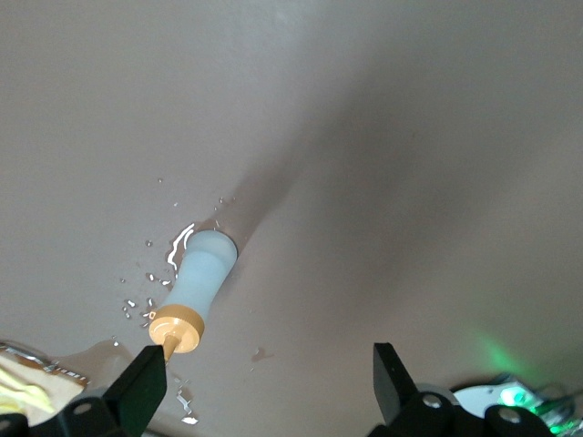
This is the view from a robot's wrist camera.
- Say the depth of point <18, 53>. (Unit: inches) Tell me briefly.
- The camera is separated from point <18, 53> by 15.2 in.
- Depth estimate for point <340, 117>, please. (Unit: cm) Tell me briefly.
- Point <340, 117> is at a depth of 40.0 cm.
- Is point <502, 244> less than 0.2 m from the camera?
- nope
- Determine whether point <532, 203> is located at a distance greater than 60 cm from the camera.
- nope
